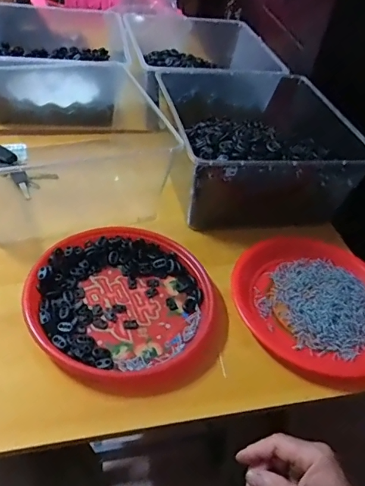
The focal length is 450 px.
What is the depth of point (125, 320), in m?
0.566
